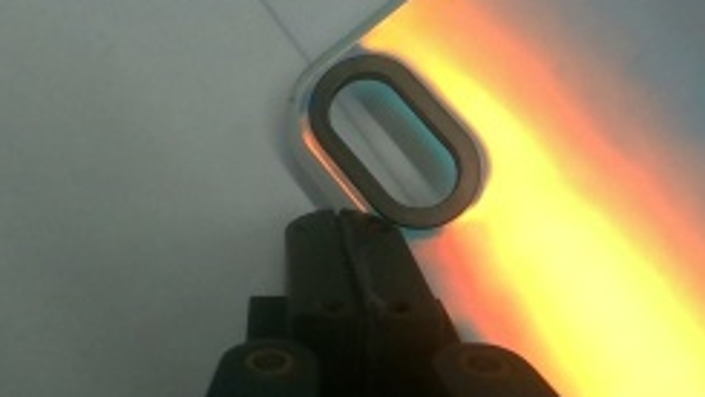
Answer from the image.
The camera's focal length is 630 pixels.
The range from the camera to the iridescent phone case seen at [625, 217] is 0.115 m.
The spot at [597, 176] and the spot at [404, 297] differ in depth, and the closer of them is the spot at [404, 297].
Measured from the camera, the spot at [24, 148] is 0.115 m away.
As far as I can tell, the spot at [516, 61] is 0.121 m from the camera.
